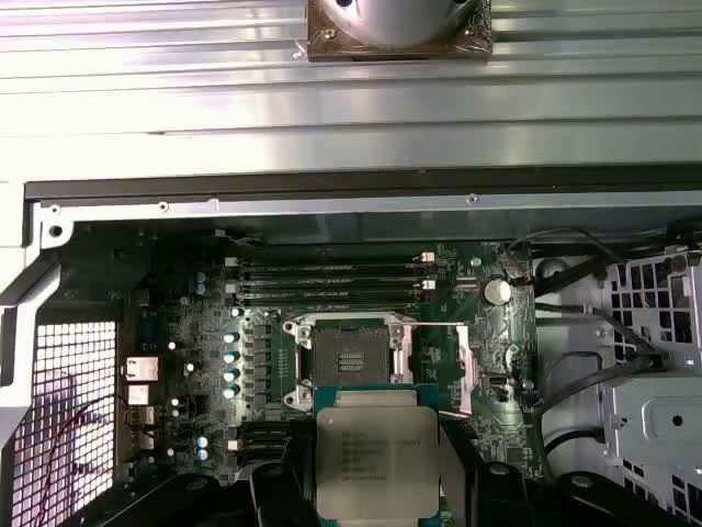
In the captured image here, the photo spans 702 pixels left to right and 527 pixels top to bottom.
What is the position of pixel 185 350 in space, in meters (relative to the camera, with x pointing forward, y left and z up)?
(0.335, 0.128, -0.063)

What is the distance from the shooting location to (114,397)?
0.297 m

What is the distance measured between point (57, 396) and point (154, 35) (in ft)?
1.024

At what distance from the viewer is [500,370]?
330 mm

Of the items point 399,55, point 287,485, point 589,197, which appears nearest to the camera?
point 287,485

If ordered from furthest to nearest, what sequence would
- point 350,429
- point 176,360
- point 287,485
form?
point 176,360, point 350,429, point 287,485

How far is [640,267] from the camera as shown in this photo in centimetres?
30.3

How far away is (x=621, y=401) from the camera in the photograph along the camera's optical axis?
0.247 m

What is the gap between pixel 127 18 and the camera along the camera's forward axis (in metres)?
0.382

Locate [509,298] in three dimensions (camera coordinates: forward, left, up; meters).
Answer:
(0.330, -0.121, -0.022)

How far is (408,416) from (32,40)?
453 millimetres

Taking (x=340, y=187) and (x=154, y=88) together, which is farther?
(x=154, y=88)

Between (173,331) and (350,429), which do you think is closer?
(350,429)

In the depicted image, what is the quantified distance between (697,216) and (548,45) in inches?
7.86

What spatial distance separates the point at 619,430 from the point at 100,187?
0.989ft

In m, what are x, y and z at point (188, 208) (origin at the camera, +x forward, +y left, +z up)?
(0.193, 0.073, 0.027)

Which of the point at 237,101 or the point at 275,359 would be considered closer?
the point at 275,359

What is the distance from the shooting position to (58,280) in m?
0.209

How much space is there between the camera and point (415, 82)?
0.376 meters

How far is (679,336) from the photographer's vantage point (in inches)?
10.48

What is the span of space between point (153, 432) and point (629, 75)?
1.585 ft

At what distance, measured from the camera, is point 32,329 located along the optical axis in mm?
207

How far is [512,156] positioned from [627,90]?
0.116 meters
